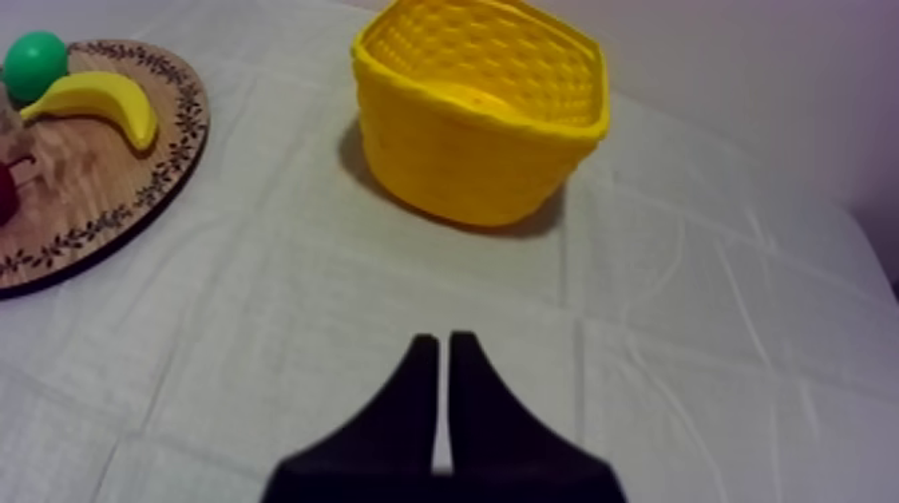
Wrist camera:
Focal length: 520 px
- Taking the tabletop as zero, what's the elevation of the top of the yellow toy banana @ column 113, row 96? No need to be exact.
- 4cm
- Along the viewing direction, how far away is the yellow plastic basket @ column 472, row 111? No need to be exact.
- 29cm
